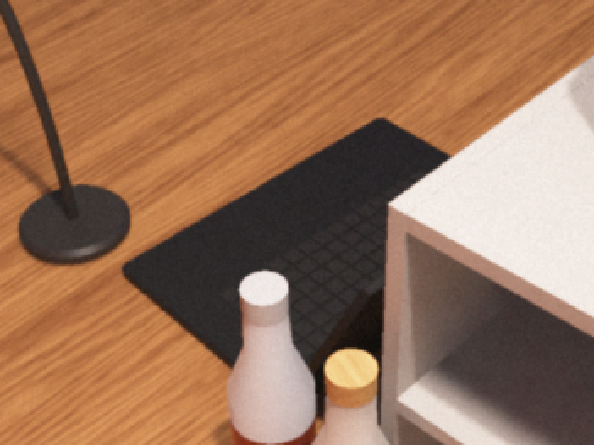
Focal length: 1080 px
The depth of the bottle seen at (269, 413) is 70.5 centimetres.
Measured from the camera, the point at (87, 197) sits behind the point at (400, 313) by 45.2 centimetres.
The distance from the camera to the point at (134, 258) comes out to 102.4 centimetres.
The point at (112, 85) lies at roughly 127.6 centimetres from the camera.
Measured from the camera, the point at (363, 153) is 113.9 centimetres away.
